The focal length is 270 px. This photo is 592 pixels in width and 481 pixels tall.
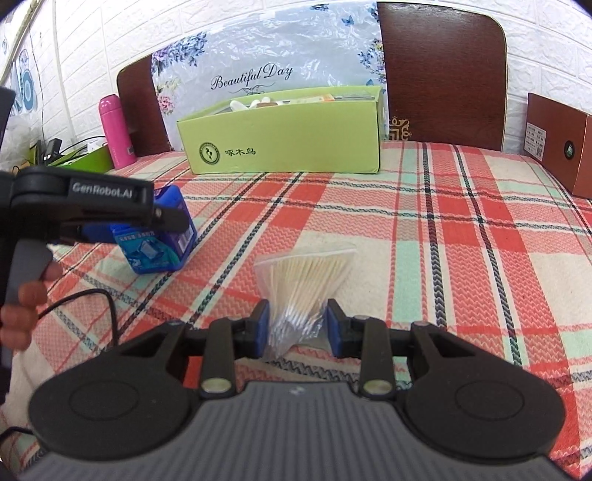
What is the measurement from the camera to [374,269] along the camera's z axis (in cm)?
19.2

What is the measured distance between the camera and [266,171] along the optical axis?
356 mm

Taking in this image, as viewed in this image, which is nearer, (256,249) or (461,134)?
(256,249)

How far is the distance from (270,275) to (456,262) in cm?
13.8

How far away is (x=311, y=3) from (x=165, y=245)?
1.480 ft

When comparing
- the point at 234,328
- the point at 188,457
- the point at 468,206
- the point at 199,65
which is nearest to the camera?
the point at 188,457

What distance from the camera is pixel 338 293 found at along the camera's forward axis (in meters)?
0.169

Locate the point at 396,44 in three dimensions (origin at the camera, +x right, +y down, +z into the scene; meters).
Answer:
(0.157, -0.306, 0.329)

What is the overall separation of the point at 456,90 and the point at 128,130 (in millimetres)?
756

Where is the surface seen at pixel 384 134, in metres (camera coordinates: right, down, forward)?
(0.145, -0.173, 0.417)

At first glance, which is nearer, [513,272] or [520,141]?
[513,272]

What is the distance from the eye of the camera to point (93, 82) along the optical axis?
561mm

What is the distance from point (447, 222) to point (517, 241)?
0.071 meters

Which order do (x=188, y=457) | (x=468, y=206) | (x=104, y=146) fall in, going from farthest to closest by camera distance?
(x=104, y=146), (x=468, y=206), (x=188, y=457)

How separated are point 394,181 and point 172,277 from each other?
0.815 ft

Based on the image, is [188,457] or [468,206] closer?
[188,457]

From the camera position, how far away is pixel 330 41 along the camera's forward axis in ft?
1.177

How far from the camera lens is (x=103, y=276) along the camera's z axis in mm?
220

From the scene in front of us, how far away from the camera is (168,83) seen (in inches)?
18.95

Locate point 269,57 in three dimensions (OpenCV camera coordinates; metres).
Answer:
(-0.047, -0.319, 0.403)

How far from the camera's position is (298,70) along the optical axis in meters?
0.404

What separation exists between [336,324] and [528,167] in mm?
392

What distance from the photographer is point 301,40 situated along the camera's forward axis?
0.371 metres
